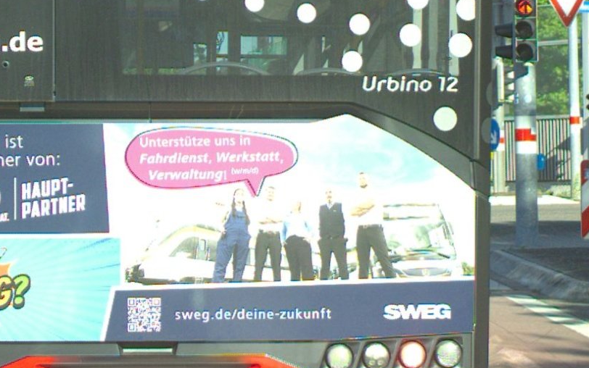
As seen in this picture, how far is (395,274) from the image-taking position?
9.13 metres

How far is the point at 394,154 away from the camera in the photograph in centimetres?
909

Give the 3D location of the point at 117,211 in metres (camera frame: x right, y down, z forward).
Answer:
(-0.64, 0.10, 9.05)

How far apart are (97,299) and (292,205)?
791 millimetres

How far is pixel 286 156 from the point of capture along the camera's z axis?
9.09m

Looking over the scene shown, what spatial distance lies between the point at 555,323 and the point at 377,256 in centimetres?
1088

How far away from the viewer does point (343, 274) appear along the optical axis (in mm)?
9088

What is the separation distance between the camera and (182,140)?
365 inches

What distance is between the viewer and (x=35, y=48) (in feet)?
29.6

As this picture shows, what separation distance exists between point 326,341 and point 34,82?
55.7 inches

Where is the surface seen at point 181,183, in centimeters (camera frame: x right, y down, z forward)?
(-43, 0, 942)

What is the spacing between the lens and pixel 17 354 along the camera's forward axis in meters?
9.10

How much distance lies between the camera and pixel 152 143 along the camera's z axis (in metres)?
9.01

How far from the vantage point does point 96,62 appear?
9023mm

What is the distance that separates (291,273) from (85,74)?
1040 mm

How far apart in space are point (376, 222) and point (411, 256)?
0.19 metres

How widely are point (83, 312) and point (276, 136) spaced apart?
0.95 metres

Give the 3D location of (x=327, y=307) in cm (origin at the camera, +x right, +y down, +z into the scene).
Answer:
(12, 45, 910)
